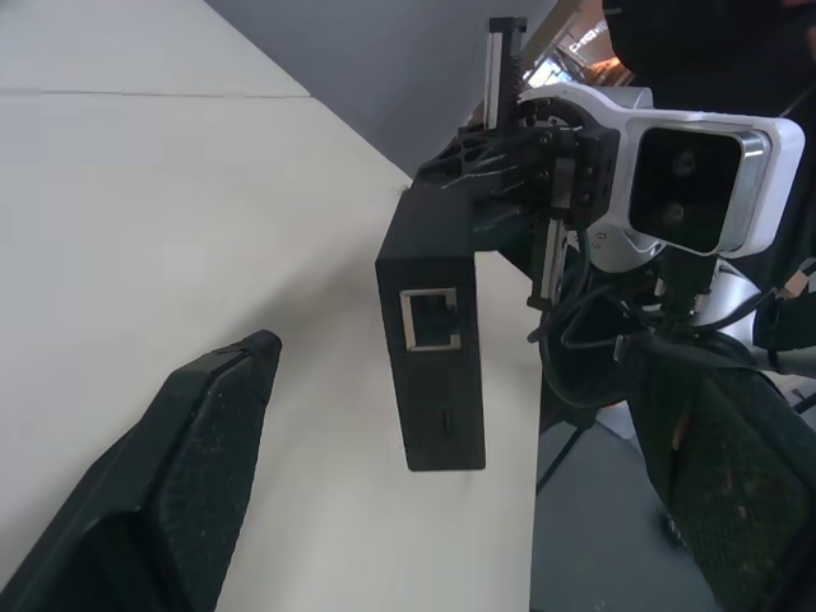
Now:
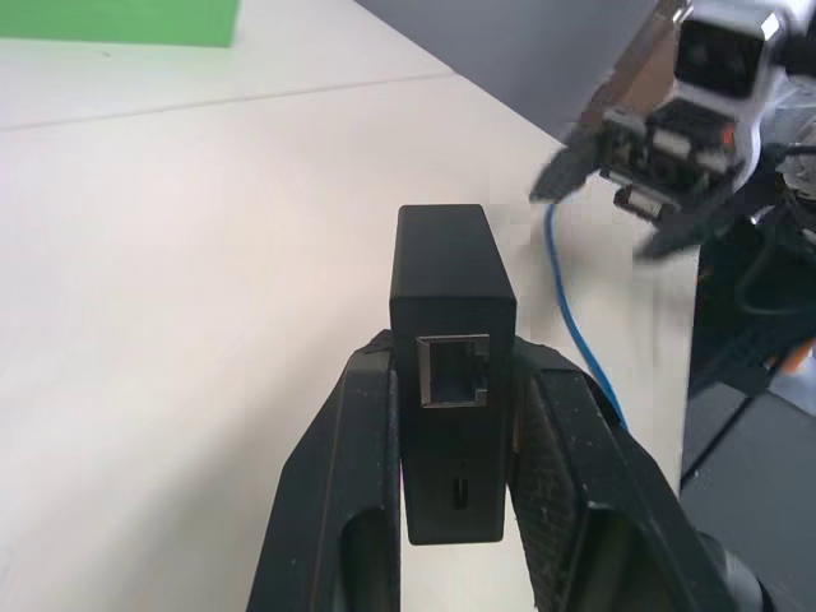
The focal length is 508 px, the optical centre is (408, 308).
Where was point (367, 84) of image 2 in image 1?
[200, 96]
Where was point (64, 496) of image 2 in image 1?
out of view
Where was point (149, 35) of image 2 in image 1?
out of view
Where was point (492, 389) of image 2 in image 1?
on the gripper
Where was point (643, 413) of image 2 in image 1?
[483, 500]
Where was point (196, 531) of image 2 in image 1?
out of view
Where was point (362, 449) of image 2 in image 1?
on the gripper
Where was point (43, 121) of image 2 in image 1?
out of view
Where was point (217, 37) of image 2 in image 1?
out of view
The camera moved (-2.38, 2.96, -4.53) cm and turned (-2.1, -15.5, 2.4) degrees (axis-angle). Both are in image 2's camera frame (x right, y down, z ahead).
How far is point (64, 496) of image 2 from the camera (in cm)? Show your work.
In image 1: out of view, so can't triangulate
Depth by eye ≈ 15.5 cm
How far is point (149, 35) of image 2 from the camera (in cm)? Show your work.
In image 1: out of view, so can't triangulate
Depth by eye ≈ 36.6 cm
